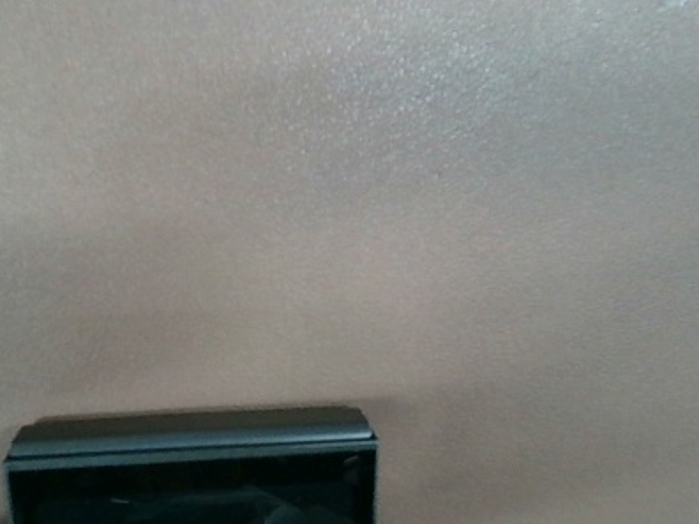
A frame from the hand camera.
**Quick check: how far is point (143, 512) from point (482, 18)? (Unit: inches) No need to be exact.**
5

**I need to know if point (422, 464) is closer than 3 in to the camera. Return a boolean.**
false

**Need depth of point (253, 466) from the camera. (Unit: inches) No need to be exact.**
5

